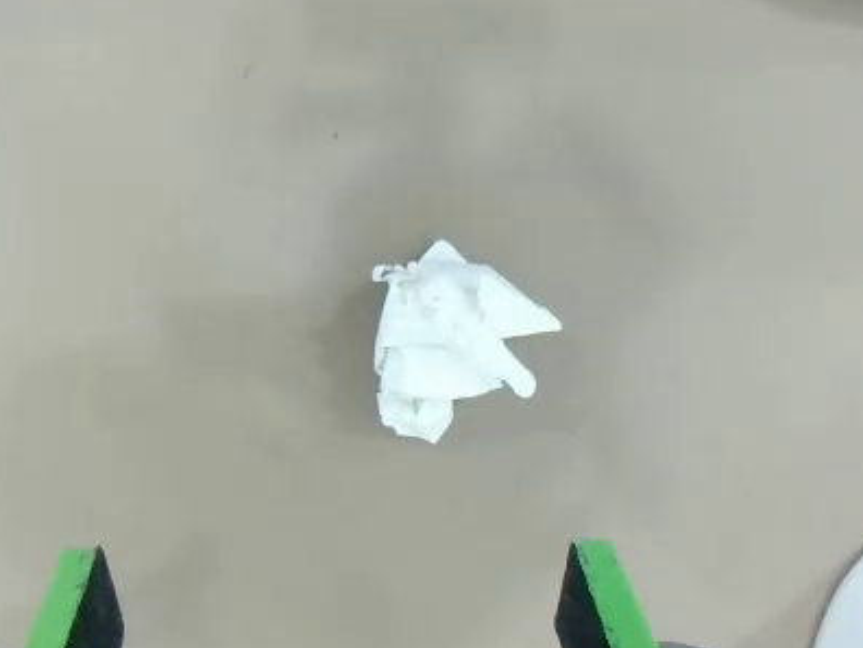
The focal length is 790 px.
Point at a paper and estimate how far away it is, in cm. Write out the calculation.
Position in the image: (447, 319)
Edge pixels: (376, 368), (525, 297)
Apparent span = sqrt((525 - 376)**2 + (368 - 297)**2) = 165 px
Actual span ~ 5.4 cm
Depth = focal length * actual span / apparent span = 790 * 5.4 / 165 = 25.9 cm
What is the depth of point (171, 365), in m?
0.281
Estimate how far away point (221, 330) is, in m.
0.277
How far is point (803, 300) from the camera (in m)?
0.275
